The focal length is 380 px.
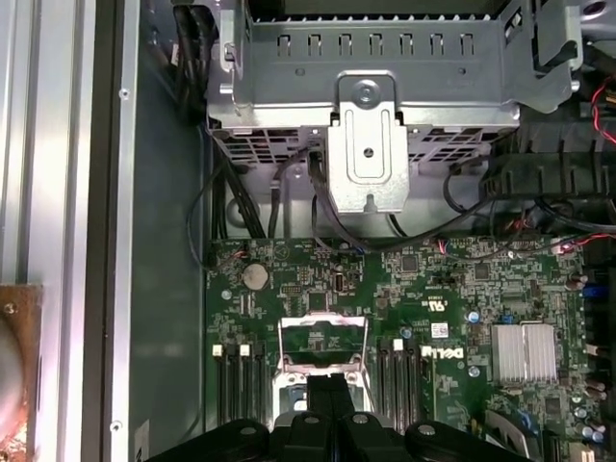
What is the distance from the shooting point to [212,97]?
232mm

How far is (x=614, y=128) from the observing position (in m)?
0.23

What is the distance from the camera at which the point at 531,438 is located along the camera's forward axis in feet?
0.77

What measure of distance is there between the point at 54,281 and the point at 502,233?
37.7cm

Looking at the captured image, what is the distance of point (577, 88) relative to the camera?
0.17 meters

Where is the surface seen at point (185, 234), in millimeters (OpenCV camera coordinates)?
(-82, 0, 260)

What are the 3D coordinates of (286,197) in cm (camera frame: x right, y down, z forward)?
(-1.7, -3.2, 32.5)

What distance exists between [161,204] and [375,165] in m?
0.12

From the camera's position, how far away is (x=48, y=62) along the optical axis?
34.6cm

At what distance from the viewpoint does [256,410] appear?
0.964 feet

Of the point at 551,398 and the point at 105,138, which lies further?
the point at 551,398

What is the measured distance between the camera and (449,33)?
0.23 m

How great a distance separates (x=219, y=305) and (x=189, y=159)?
116 mm

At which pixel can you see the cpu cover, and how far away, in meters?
(321, 320), 0.290 meters

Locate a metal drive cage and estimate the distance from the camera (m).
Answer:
(366,145), 0.229 m

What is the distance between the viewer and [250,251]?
1.006 ft

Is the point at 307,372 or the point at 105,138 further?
the point at 307,372

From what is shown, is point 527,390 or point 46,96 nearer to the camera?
point 527,390

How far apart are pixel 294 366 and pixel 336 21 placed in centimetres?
24.3
